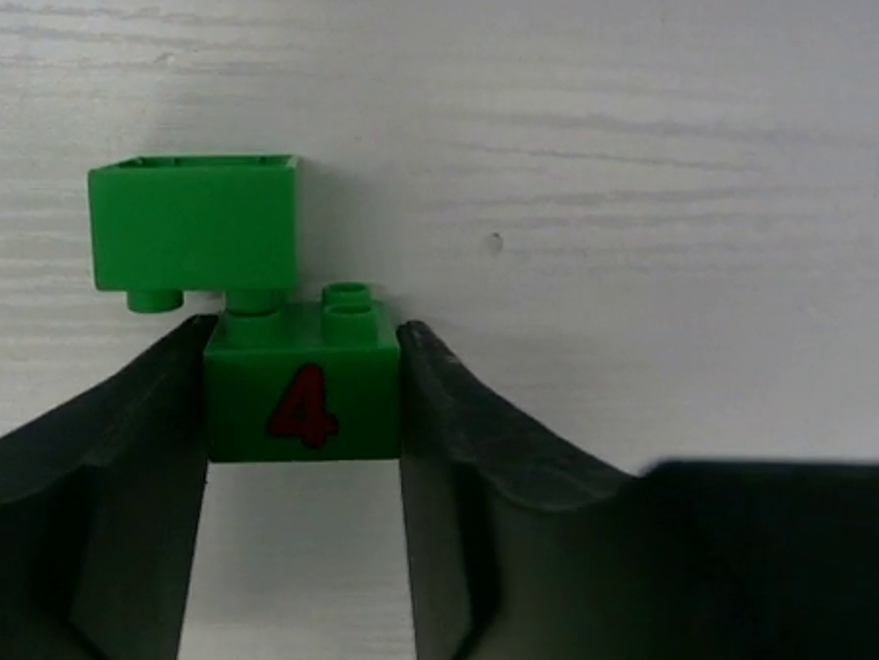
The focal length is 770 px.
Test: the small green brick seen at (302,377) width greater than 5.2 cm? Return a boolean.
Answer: false
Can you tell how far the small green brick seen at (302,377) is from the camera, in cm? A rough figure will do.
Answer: 12
